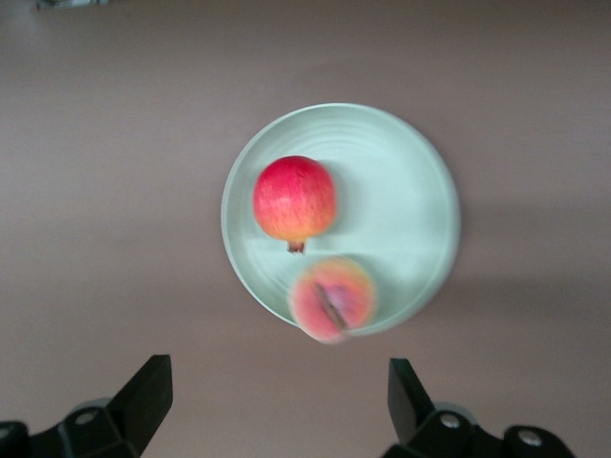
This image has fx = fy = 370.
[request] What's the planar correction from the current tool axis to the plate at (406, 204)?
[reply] Go 10.8 cm to the right and 6.2 cm up.
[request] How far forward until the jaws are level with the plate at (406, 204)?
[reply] Approx. 20.4 cm.
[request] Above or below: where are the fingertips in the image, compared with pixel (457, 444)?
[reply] The fingertips appear above pixel (457, 444) in the image.
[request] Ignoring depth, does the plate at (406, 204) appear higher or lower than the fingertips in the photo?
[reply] In the photo, the plate at (406, 204) appears higher than the fingertips.
